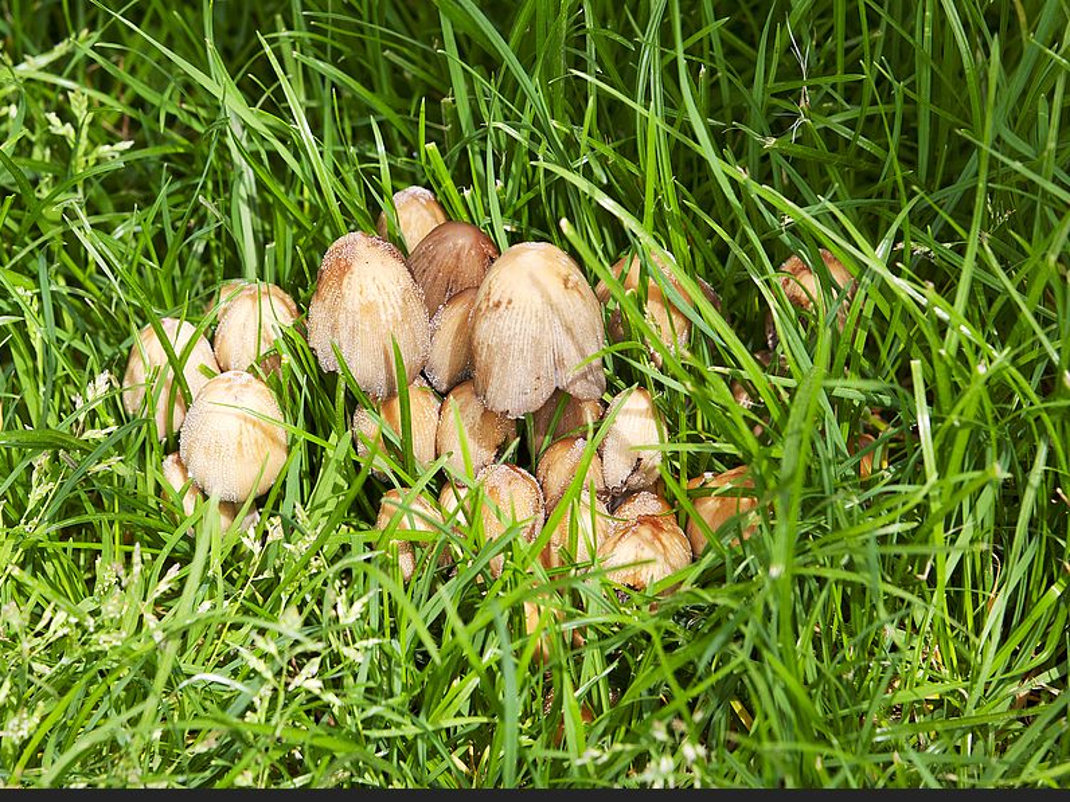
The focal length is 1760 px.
Give the depth of the grooved mushroom cap located at <535, 331> relative to the camera. Answer in cm. No need to be exact. Just the number.
Answer:
36
Guess how far the dew on mushroom cap located at <368, 313> is from the lens. Answer in cm. No need to be exact. Just the number.
Answer:
37
If you stretched a string from the dew on mushroom cap located at <368, 313> straight to the grooved mushroom cap located at <535, 331>, how long would it be (cm)? No need to be exact. Just the number.
Answer:
4
